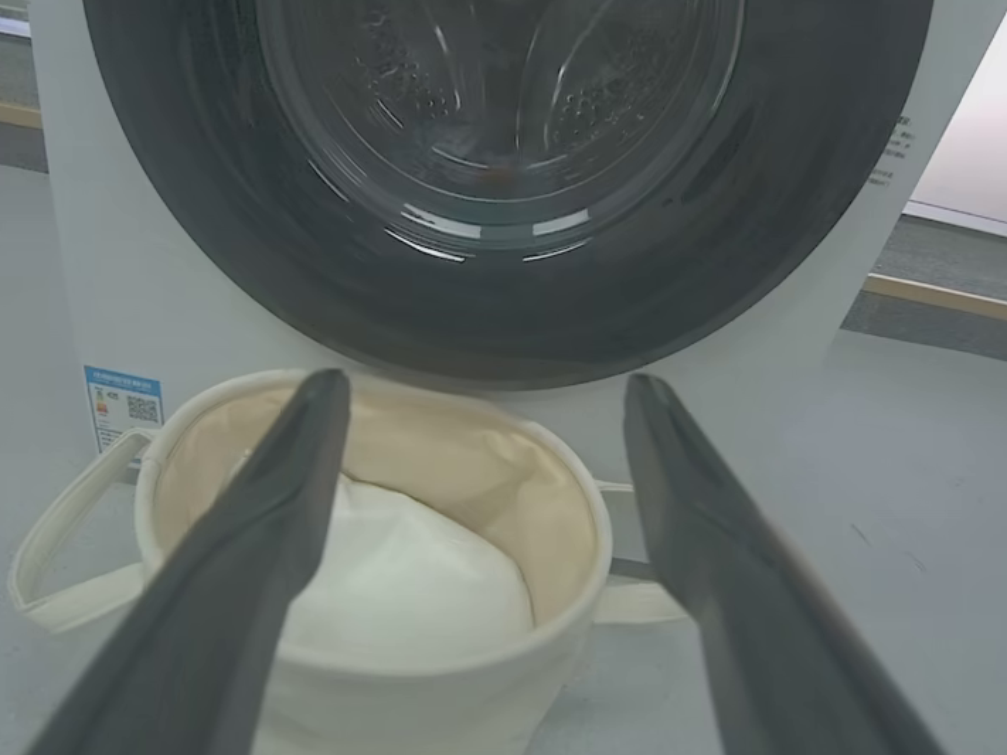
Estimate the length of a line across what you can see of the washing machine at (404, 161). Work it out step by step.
True span ≈ 61.4 cm
Endpoints: (48, 161), (925, 161)
Span in pixels = 925 - 48 = 877 px
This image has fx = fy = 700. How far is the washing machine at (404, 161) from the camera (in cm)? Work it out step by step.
Depth = focal length · true span / span in pixels = 700 · 61.4 / 877 = 49.0 cm
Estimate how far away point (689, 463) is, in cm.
8.4
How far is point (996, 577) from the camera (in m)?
0.820
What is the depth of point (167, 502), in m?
0.456
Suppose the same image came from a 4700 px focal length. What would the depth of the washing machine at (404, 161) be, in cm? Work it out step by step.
Depth = focal length · true span / span in pixels = 4700 · 61.4 / 877 = 329.1 cm
